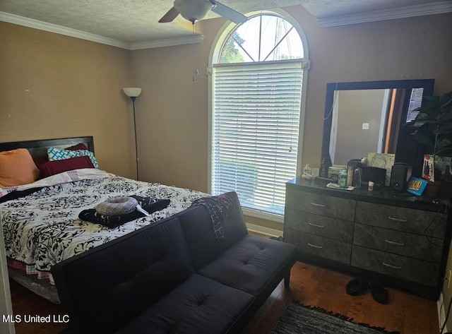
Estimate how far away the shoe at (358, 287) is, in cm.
249.0
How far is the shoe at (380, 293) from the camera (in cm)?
239.6
